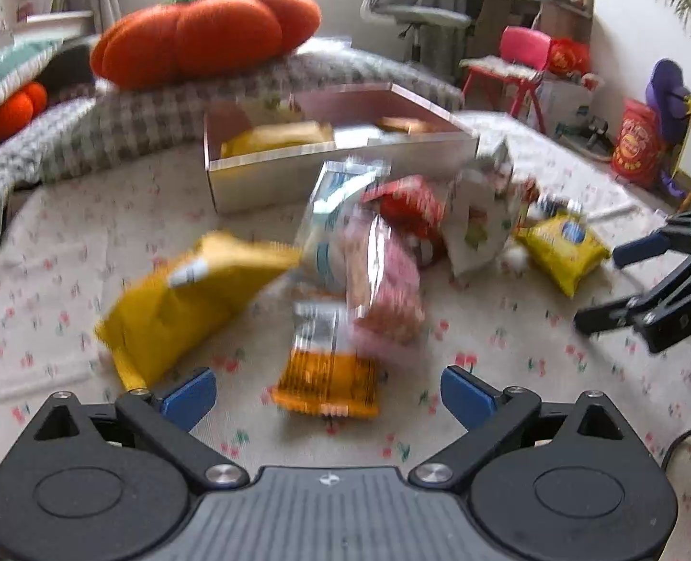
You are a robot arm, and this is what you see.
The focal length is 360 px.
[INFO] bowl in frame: no
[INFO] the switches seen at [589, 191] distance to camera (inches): not visible
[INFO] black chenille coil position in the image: not in this picture
